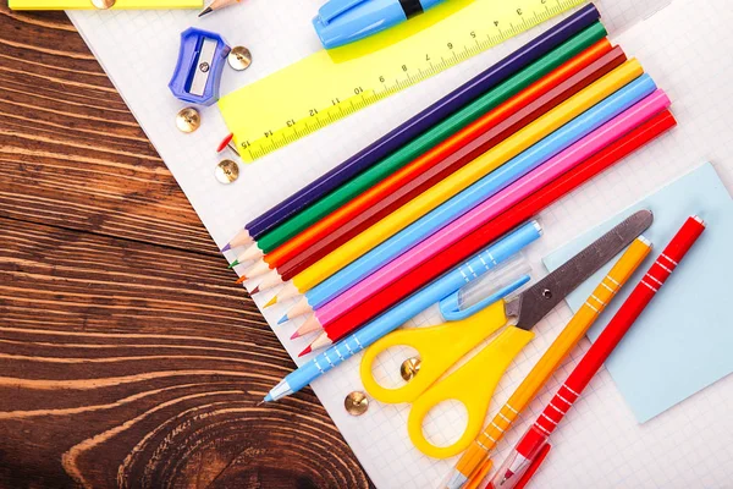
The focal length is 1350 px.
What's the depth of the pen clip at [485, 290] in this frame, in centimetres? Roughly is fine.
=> 54 centimetres
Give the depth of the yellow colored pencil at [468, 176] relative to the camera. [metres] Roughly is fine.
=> 0.53 metres
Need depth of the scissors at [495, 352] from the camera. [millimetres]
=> 538 millimetres
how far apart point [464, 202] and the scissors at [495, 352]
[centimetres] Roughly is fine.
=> 6 centimetres
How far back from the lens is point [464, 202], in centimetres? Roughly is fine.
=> 53 centimetres
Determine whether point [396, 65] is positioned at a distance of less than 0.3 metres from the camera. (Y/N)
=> N
